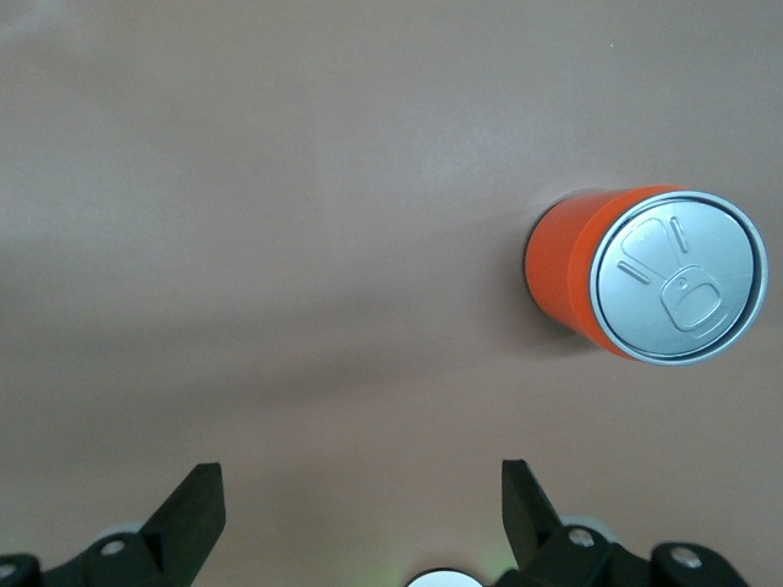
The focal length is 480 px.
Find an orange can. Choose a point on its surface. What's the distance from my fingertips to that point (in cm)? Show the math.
Where the fingertips would meet: at (363, 467), depth ≈ 16.4 cm
Orange can: at (651, 269), depth ≈ 44.0 cm
Ahead = object depth - fingertip depth = 44.0 - 16.4 = 27.6 cm
Right of the fingertips ≈ 25.1 cm
Down from the fingertips ≈ -8.4 cm
Distance = √(ahead² + right² + down²) = √(27.6² + 25.1² + (-8.4)²) = 38.2 cm
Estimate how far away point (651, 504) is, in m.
0.698
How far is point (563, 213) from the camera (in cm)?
55.7
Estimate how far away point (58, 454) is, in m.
0.697
